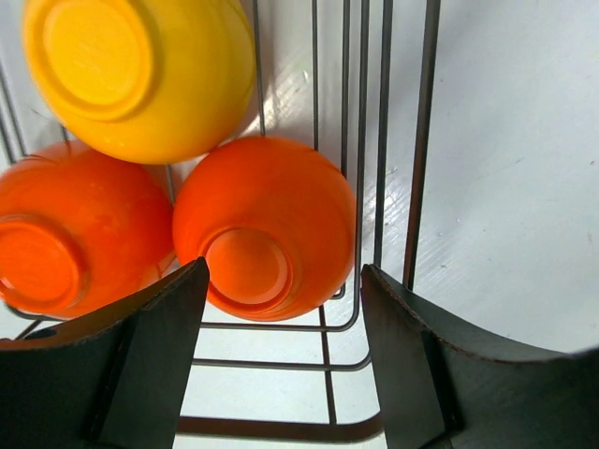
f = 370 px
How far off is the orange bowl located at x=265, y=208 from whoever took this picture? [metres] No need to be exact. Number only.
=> 0.17
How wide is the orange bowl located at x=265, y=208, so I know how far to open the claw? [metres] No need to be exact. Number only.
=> 0.10
